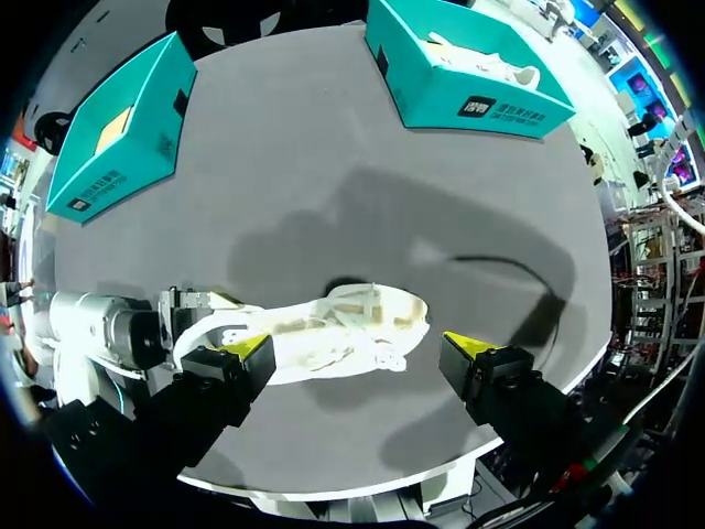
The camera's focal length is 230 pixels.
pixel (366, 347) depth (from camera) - 21.7 cm
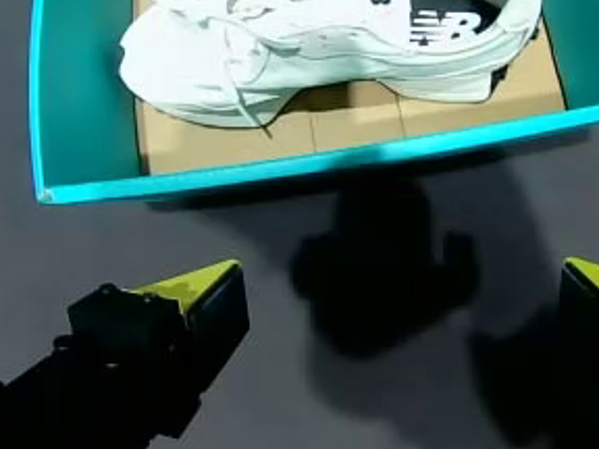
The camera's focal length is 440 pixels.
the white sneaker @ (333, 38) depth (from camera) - 22.5 cm
